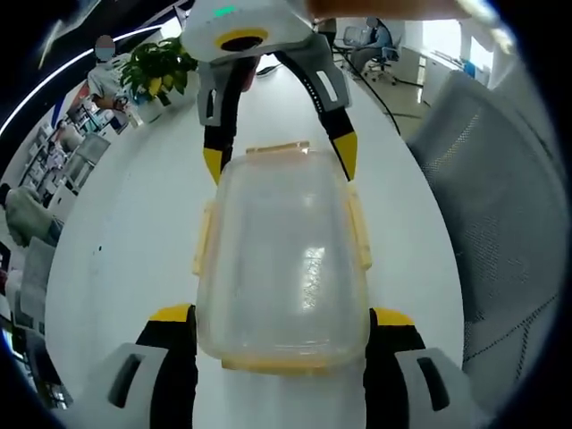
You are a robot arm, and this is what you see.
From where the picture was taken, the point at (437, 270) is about 15cm away.
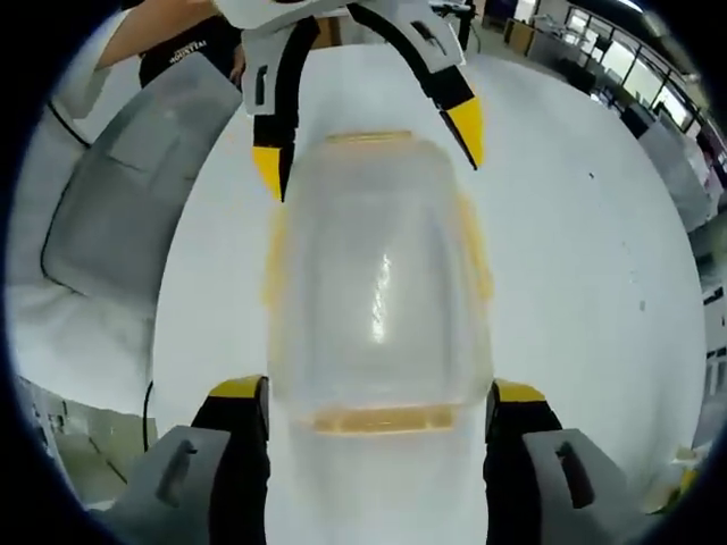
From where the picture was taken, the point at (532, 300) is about 18cm away.
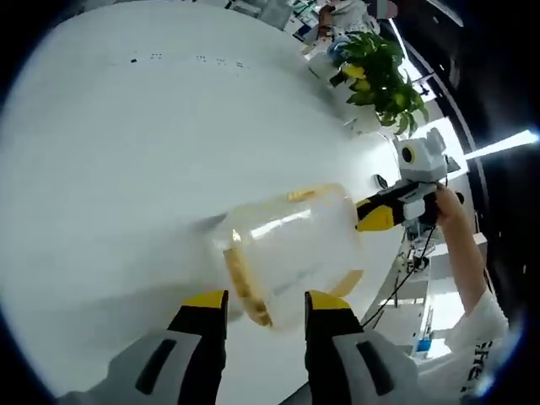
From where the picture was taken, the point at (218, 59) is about 25cm away.
